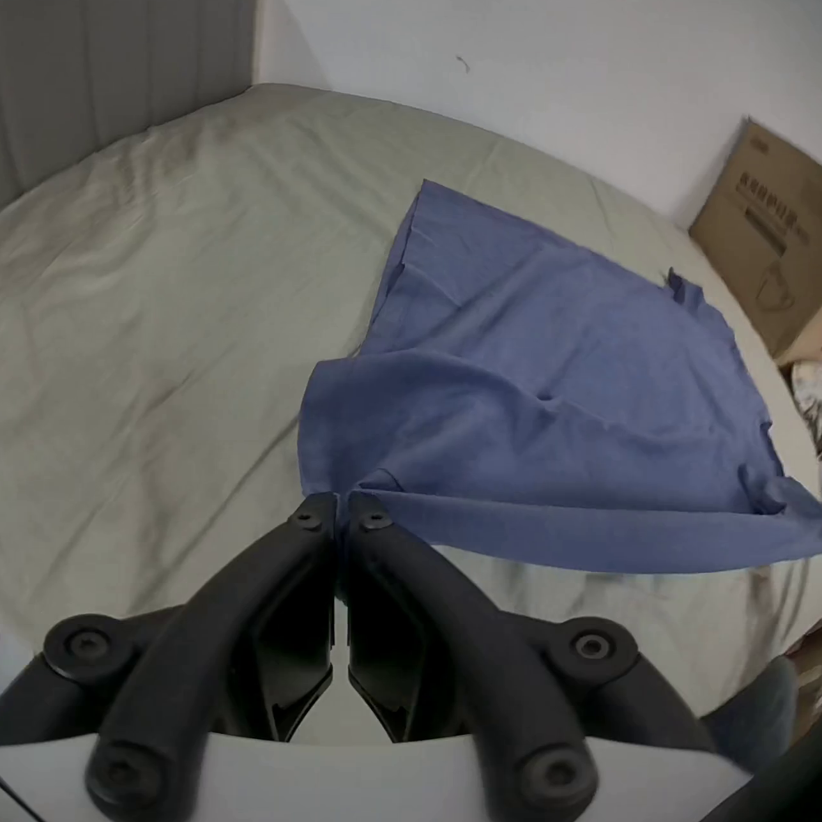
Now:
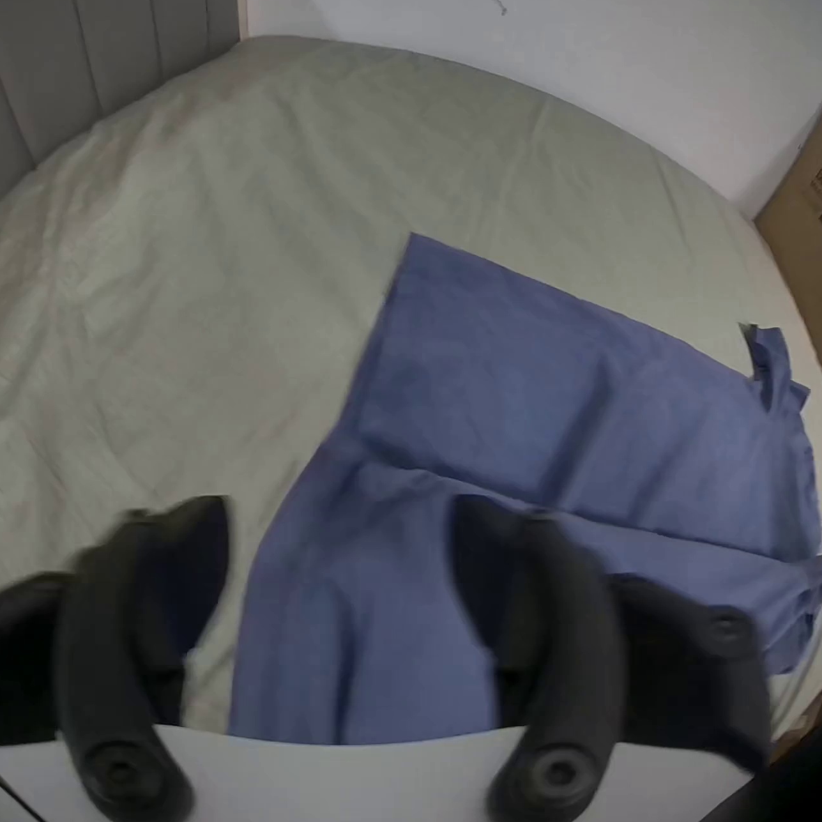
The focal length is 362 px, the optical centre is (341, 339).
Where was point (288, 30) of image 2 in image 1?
[293, 79]
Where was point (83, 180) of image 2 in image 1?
[158, 157]
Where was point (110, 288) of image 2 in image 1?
[206, 210]
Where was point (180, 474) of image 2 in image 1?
[277, 295]
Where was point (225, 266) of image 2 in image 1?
[290, 205]
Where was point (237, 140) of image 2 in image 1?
[278, 146]
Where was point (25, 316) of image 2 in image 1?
[128, 223]
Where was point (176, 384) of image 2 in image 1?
[269, 254]
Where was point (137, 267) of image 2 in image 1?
[225, 201]
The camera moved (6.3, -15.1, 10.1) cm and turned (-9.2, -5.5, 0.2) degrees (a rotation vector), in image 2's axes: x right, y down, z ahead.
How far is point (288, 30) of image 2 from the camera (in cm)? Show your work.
In image 1: (293, 79)
Lens distortion: too large to triangulate
Depth ≈ 66.4 cm
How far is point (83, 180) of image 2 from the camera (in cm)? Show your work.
In image 1: (158, 157)
Lens distortion: too large to triangulate
Depth ≈ 31.1 cm
